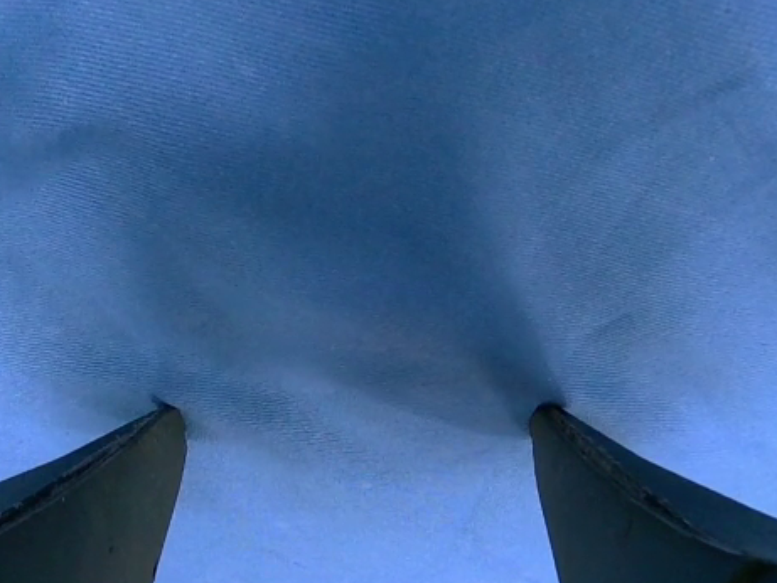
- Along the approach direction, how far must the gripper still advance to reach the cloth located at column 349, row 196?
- Around 1.0 centimetres
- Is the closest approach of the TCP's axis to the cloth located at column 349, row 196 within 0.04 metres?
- No
